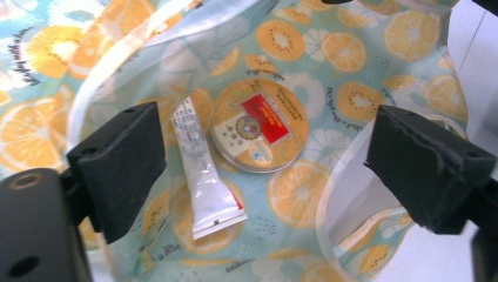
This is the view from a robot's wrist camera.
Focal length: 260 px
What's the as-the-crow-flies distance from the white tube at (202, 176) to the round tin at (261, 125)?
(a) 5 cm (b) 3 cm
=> (a) 5 cm
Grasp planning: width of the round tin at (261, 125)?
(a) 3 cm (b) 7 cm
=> (b) 7 cm
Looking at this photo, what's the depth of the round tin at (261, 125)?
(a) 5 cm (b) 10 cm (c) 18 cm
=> (c) 18 cm
